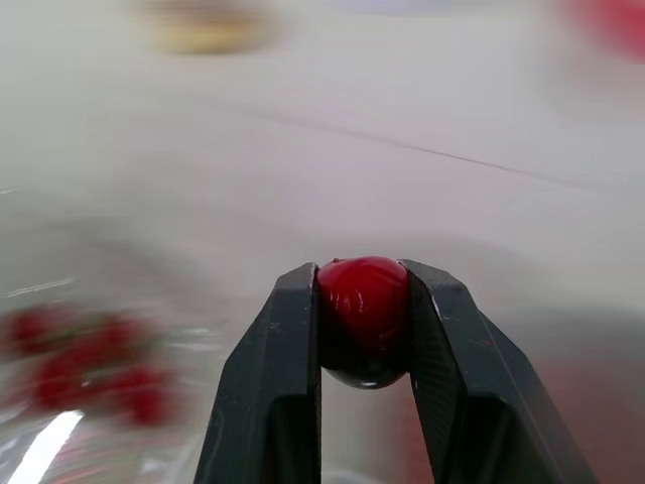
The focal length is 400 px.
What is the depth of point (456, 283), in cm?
7.8
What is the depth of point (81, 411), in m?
0.20
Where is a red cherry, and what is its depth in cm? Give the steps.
Pixel: (364, 291)
Endpoints: (362, 257), (362, 386)
Size in pixels = 386 - 257 = 129 px
Real size ~ 2.7 cm
Depth = focal length * real size / size in pixels = 400 * 2.7 / 129 = 8.4 cm
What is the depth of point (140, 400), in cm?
20.1
